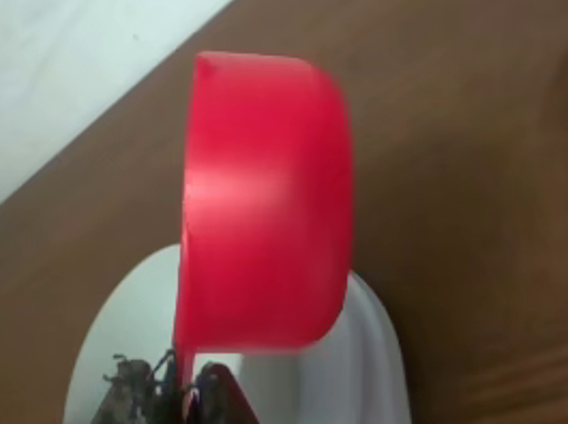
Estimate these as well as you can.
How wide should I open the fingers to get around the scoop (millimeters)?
24 mm
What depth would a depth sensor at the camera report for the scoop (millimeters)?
95 mm
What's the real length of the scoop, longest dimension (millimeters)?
44 mm
